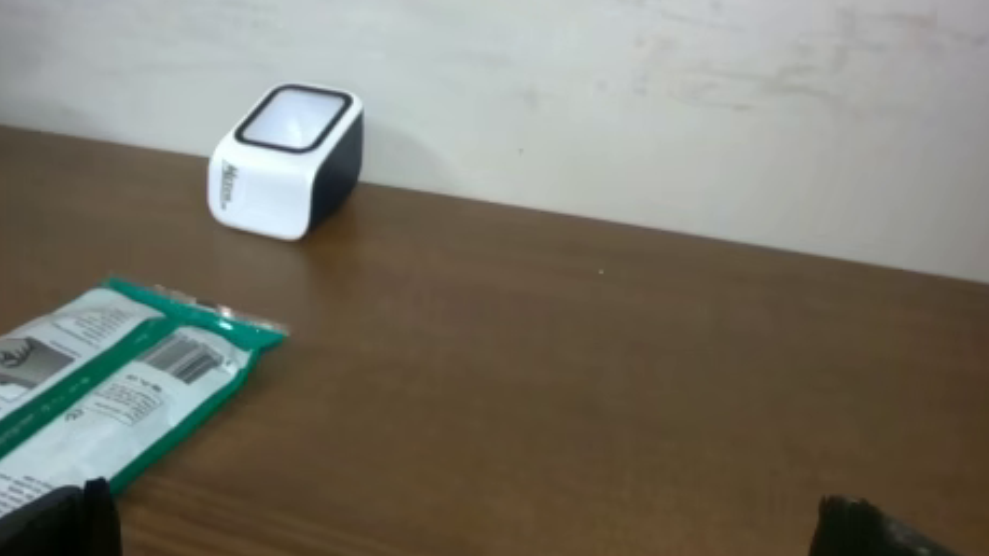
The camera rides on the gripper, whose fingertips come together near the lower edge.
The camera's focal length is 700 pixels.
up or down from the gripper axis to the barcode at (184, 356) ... down
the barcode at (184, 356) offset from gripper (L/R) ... 143 mm left
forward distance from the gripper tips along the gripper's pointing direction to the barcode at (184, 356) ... 249 mm
